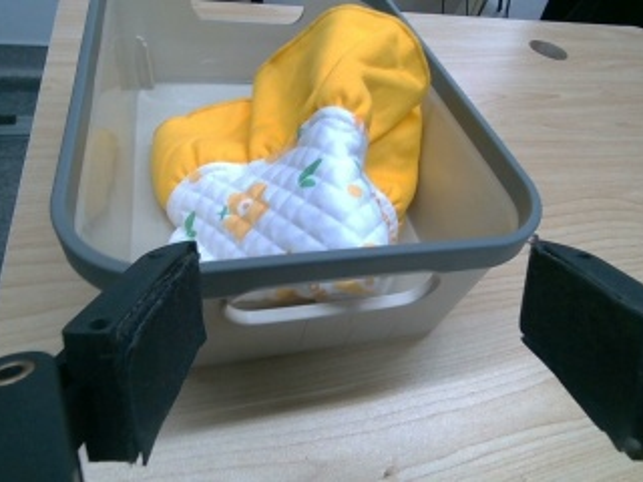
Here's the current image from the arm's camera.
Q1. Checking: how far is pixel (x=113, y=318) from my camera right now in inches? Tell me briefly.
A1. Roughly 2.6 inches.

Q2. Measure how far the bunched yellow cloth @ (x=334, y=91) and pixel (x=39, y=177) are from each other. Use inches. Answer in a sentence.
A2. My estimate is 7.7 inches.

Q3. depth from camera for pixel (x=11, y=177)
Use inches. Tell me briefly.
A3. 40.1 inches or so.

